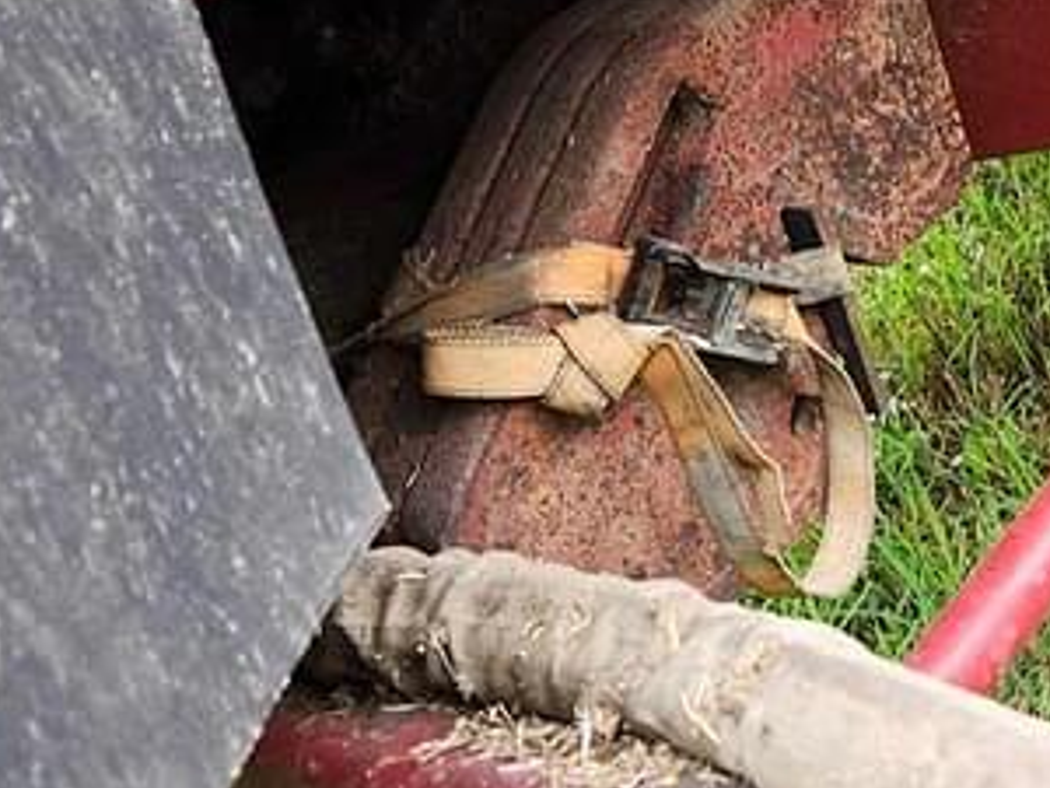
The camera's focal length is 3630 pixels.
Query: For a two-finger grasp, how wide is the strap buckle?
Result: about 0.05 metres
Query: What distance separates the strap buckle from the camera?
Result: about 1.79 metres
